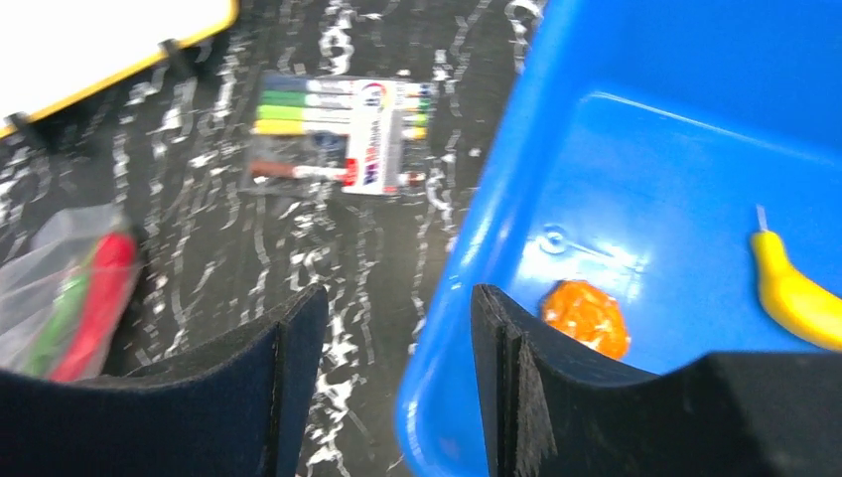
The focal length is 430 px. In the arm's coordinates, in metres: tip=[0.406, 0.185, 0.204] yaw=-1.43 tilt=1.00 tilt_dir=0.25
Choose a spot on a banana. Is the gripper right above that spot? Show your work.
Banana: pixel (799, 303)
Where the gripper would land: (445, 292)
Error right in the picture ≈ 0.231 m
Error up in the picture ≈ -0.009 m
Picture right, in the arm's axes = (cos(yaw), sin(yaw)) = (cos(-1.43), sin(-1.43)) = (0.140, -0.990)
Picture up, in the arm's axes = (-sin(yaw), cos(yaw)) = (0.990, 0.140)
Move = error right × picture right + error up × picture up = 0.231 × (0.140, -0.990) + (-0.009) × (0.990, 0.140) = (0.023, -0.230) m
Target = tip + move = (0.406, 0.185) + (0.023, -0.230) = (0.429, -0.045) m
Length of the move = √(0.023² + (-0.230)²) = 0.231 m
Lined up (within 0.02 m)? 0.231 ≥ 0.02, so no
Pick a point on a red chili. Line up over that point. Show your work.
Red chili: pixel (115, 253)
Where the gripper would land: (445, 292)
Error right in the picture ≈ -0.270 m
Error up in the picture ≈ 0.032 m
Picture right, in the arm's axes = (cos(yaw), sin(yaw)) = (cos(-1.43), sin(-1.43)) = (0.140, -0.990)
Picture up, in the arm's axes = (-sin(yaw), cos(yaw)) = (0.990, 0.140)
Move = error right × picture right + error up × picture up = -0.270 × (0.140, -0.990) + 0.032 × (0.990, 0.140) = (-0.006, 0.272) m
Target = tip + move = (0.406, 0.185) + (-0.006, 0.272) = (0.400, 0.457) m
Length of the move = √((-0.006)² + 0.272²) = 0.272 m
Lined up to begin with (within 0.02 m)? 0.272 ≥ 0.02, so no
